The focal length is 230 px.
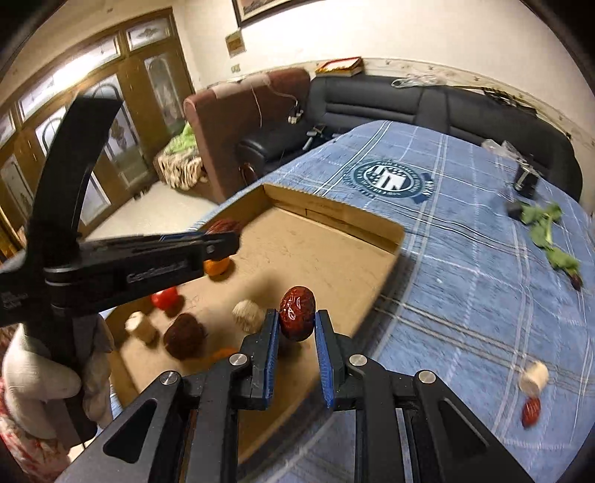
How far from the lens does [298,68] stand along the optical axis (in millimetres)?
1367

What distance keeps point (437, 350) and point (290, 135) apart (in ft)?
4.644

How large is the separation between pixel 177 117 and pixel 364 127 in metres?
3.170

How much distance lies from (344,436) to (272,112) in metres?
1.708

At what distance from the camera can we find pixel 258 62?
1613 millimetres

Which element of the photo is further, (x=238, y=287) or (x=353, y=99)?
(x=353, y=99)

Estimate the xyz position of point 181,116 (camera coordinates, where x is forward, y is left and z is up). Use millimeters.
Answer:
(2529, 1611, 2011)

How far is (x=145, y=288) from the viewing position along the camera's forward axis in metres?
0.080

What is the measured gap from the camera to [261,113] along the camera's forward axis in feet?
4.393

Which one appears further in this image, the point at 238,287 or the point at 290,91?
the point at 290,91

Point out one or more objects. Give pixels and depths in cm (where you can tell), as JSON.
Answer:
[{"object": "red fruit", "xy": [166, 297], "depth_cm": 21.4}, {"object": "dark date", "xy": [185, 334], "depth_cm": 17.8}, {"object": "loose date", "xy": [531, 408]}]

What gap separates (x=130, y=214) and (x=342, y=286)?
9.380 feet

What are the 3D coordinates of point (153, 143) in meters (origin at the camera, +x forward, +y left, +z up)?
(2.429, 1.940, 1.556)

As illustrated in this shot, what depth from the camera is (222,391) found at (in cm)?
6.1

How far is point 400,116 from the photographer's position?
100.4cm

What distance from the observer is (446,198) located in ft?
0.940

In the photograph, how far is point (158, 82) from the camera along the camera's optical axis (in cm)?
198.0

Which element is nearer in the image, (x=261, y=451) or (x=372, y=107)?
(x=261, y=451)
